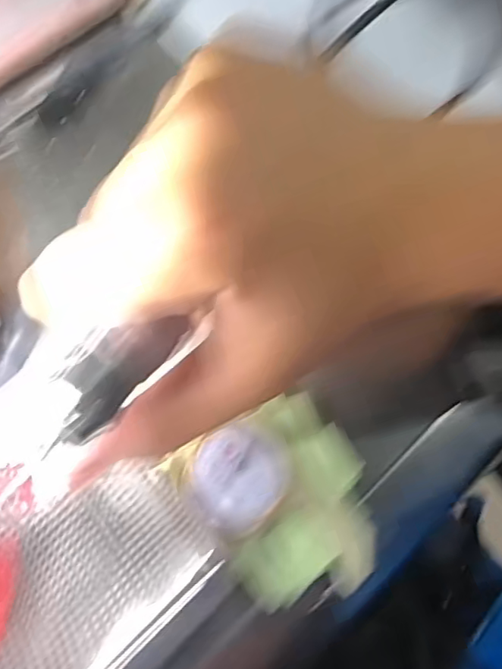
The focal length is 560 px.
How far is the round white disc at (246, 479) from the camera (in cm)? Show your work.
Edges: (205, 437), (271, 516)
Actual span ≈ 3.8 cm
Apparent span = sqrt((271 - 205)^2 + (516 - 437)^2) = 103 px
Distance = focal length * actual span / apparent span = 560 * 3.8 / 103 = 20.7 cm
